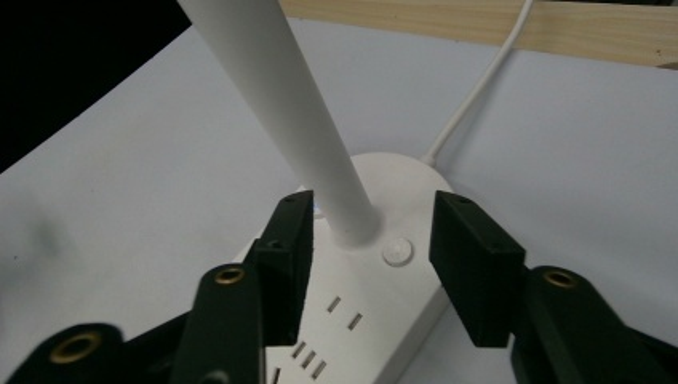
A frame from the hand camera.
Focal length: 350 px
**Question:** pixel <494, 79> further than 10 centimetres from cam
**Answer:** yep

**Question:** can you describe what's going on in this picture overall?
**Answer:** two black gripper fingers are reaching toward a white device with a flat base and a thick post rising from it. it sits on a pale surface with a wooden strip along the back, and the top left corner is dark.

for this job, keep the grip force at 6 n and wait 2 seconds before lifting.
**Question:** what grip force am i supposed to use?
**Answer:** the grip force should be 6 n.

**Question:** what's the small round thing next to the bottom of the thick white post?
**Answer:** a white round button is next to the post, on the base.

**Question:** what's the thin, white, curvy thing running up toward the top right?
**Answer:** it's a white cable.

**Question:** The button at pixel <397, 252> and pixel <189, 288>: distance, in cm? Round it.
**Answer:** Best guess: 15 centimetres.

**Question:** Need the farther of pixel <192, 93> and the button at pixel <397, 252> from the camera.
**Answer:** It's pixel <192, 93>.

